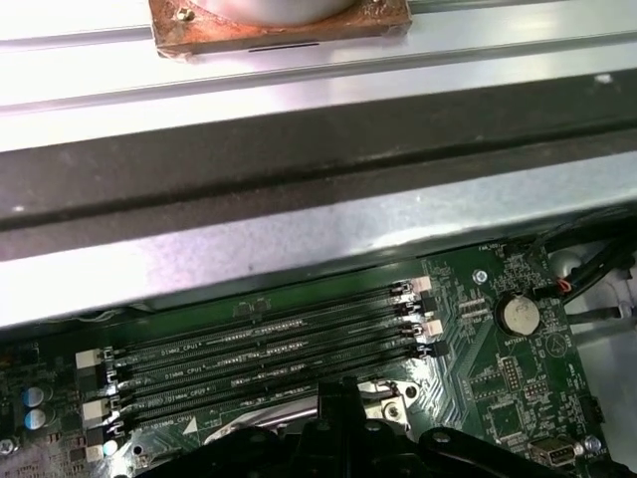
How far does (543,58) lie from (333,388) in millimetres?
261

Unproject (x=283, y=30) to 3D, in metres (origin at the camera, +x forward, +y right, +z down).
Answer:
(0.232, -0.020, -0.126)

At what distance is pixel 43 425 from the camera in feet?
0.542

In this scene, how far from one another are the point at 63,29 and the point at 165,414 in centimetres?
21.6

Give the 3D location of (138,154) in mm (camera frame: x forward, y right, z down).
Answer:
(43, -19, -10)

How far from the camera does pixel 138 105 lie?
0.220 m

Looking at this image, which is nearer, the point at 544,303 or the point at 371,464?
the point at 371,464

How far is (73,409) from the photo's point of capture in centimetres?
16.9

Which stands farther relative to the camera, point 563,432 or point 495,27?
point 495,27

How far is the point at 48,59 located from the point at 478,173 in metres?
0.255

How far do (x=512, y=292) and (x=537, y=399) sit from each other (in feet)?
0.183

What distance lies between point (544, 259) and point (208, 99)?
0.687 feet

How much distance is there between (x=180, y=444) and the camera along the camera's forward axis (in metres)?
0.173

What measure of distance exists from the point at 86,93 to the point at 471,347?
24.7cm

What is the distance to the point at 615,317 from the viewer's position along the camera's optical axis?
0.231m

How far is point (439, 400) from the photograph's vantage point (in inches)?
7.59

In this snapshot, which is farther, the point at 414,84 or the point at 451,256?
the point at 414,84

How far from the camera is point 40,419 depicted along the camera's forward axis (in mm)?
160

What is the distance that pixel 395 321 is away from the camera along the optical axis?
19.3 centimetres

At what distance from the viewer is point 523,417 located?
0.197 m

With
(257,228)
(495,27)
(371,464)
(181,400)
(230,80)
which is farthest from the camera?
(495,27)

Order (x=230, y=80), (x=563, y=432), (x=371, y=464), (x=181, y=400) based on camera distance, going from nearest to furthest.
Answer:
(x=371, y=464) < (x=181, y=400) < (x=563, y=432) < (x=230, y=80)

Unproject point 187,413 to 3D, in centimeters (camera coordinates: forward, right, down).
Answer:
(17.5, -5.7, 7.6)
